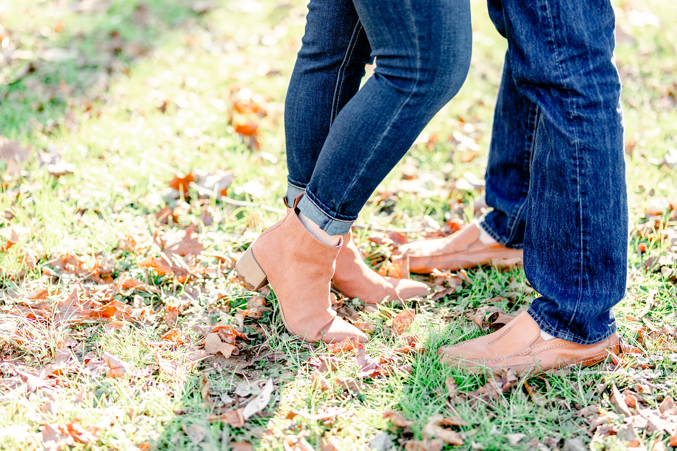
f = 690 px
> Does the brown leather loafer located at (x=524, y=351) measure less than 70 mm from side to side? (Y/N)
N.
> Checking: how far is the brown leather loafer located at (x=524, y=351) from my camera right now? Roughly is fine.
Roughly 1092 mm from the viewpoint.
